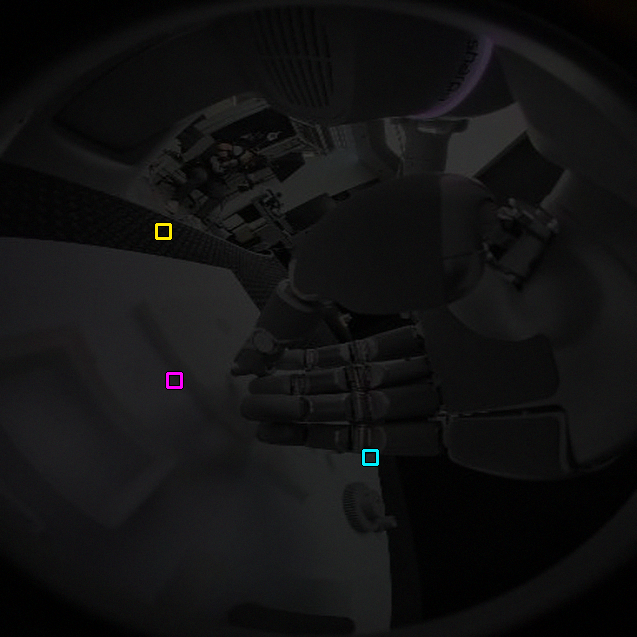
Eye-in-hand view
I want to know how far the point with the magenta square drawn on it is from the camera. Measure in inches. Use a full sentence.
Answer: Measured from the camera, the point with the magenta square drawn on it is 3.5 in away.
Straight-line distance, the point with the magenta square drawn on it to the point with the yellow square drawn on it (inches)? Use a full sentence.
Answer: The actual distance between the point with the magenta square drawn on it and the point with the yellow square drawn on it is close to 6.7 in.
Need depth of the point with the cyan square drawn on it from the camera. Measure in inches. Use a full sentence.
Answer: From the viewpoint of this photo, the point with the cyan square drawn on it is 10.1 in away.
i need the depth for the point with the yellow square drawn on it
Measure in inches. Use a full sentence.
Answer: The distance between the camera and the point with the yellow square drawn on it comes out to 6.2 in.
